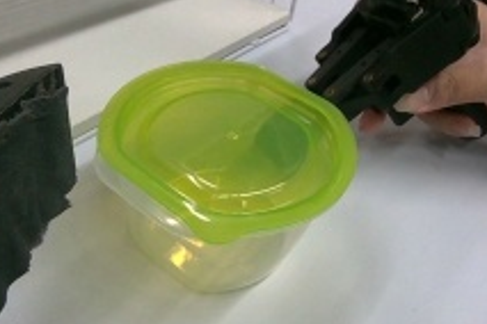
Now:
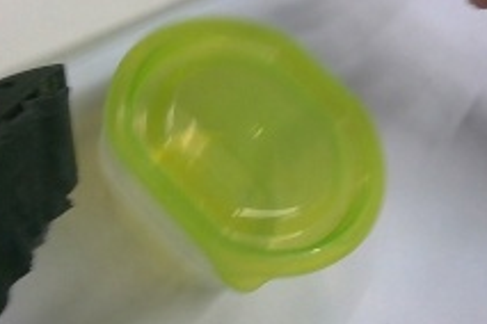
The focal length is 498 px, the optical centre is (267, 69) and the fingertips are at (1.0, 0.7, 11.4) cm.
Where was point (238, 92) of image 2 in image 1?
[218, 114]
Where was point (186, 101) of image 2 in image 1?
[171, 130]
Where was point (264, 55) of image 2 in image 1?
[235, 82]
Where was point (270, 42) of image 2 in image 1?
[240, 71]
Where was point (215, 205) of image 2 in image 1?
[201, 196]
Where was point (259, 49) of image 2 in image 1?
[230, 78]
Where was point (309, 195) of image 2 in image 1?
[285, 175]
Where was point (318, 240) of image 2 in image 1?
[296, 203]
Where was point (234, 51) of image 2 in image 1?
[207, 84]
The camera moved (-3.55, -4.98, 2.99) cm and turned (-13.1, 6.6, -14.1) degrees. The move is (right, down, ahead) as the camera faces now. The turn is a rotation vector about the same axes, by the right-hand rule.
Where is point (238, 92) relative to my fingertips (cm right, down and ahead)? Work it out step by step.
In image 1: (218, 114)
Lens distortion: small
Without the rotation = (218, 114) rotated by (13.1, -6.6, 14.1) degrees = (163, -21)
Disparity in y = -21 - 92 = -113 px
Pixels from centre = -21 - 69 = -90 px
Depth = (focal length * move down - pixels from centre * move ahead) / disparity = (498 * (-4.98) - (-90) * 2.99) / (-113) = (-2480.04 - (-269.1)) / (-113) = -2210.94 / (-113) = 19.6 cm
Right of the camera = (x - centre x) * depth / focal length = (238 - 267) * 19.6 / 498 = -1.1 cm
Down from the camera = (y - centre y) * depth / focal length = (92 - 69) * 19.6 / 498 = 0.9 cm
From the fingertips = (right, down, depth) - fingertips = (-1.1, 0.9, 19.6) - (1.0, 0.7, 11.4) = (-2.1, 0.2, 8.2) cm
Is that point where the fingertips would close? no
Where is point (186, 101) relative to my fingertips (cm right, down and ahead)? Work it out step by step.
In image 1: (171, 130)
Lens distortion: small
Without the rotation = (171, 130) rotated by (13.1, -6.6, 14.1) degrees = (111, -17)
Disparity in y = -17 - 101 = -118 px
Pixels from centre = -17 - 69 = -86 px
Depth = (focal length * move down - pixels from centre * move ahead) / disparity = (498 * (-4.98) - (-86) * 2.99) / (-118) = (-2480.04 - (-257.14)) / (-118) = -2222.9 / (-118) = 18.8 cm
Right of the camera = (x - centre x) * depth / focal length = (186 - 267) * 18.8 / 498 = -3.1 cm
Down from the camera = (y - centre y) * depth / focal length = (101 - 69) * 18.8 / 498 = 1.2 cm
From the fingertips = (right, down, depth) - fingertips = (-3.1, 1.2, 18.8) - (1.0, 0.7, 11.4) = (-4.1, 0.5, 7.4) cm
Is that point where the fingertips would close? no
